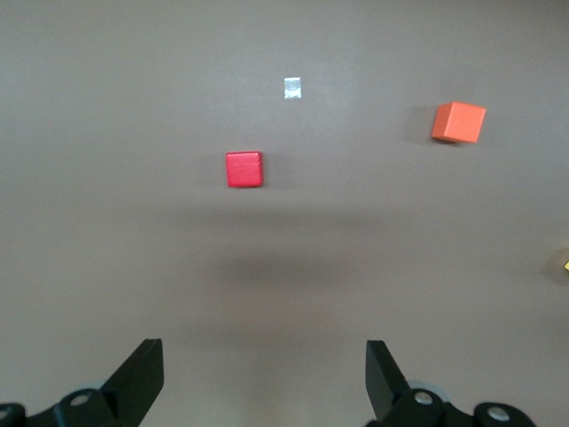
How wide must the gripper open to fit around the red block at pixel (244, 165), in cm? about 5.1 cm
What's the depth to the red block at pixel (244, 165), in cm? about 49.0 cm
